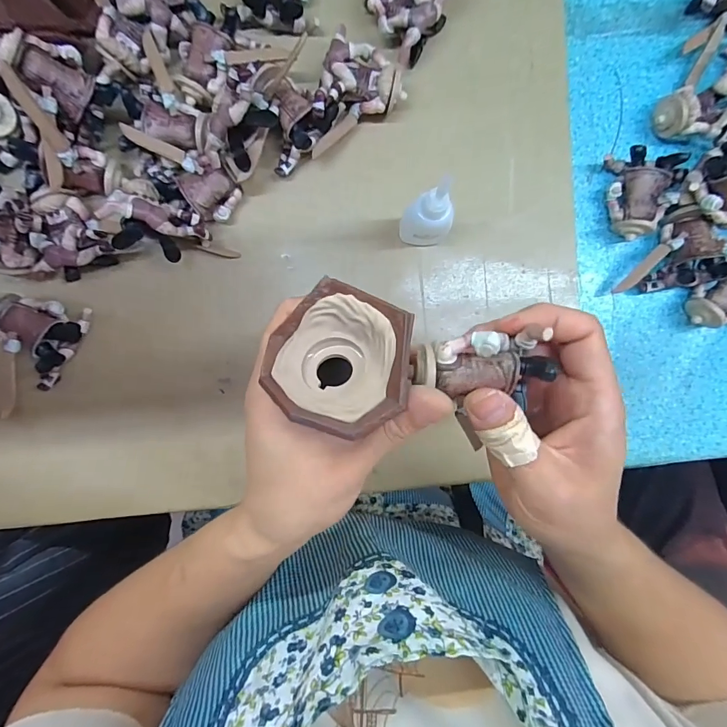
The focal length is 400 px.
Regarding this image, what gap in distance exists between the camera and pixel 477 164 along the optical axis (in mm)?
300

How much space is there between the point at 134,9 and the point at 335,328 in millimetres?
261

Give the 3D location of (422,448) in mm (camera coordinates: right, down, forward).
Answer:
(46, 66, 315)

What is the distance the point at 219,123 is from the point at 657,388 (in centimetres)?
36.7

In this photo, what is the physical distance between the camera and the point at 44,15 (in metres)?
0.242

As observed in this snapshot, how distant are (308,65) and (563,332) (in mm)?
266

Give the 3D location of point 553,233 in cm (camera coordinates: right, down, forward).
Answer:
(14.5, -9.9, 30.5)

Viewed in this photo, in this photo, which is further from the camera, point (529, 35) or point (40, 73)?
point (529, 35)

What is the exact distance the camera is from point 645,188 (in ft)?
0.924

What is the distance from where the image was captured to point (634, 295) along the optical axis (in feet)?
1.016

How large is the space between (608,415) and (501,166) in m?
0.212

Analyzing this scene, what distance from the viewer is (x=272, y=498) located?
185 millimetres

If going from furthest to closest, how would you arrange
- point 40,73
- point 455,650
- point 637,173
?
point 637,173
point 40,73
point 455,650

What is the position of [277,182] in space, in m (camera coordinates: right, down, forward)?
(-0.063, -0.134, 0.295)

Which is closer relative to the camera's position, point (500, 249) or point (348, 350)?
point (348, 350)

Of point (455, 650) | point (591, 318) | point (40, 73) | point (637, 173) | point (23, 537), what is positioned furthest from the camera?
point (23, 537)

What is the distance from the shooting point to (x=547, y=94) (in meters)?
0.299

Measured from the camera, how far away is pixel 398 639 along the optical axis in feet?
0.541

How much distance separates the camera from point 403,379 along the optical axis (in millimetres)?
161

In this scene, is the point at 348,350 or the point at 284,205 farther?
the point at 284,205

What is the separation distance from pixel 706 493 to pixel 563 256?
0.443 metres

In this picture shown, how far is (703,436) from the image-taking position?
31.8cm

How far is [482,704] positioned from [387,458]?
15.6 centimetres
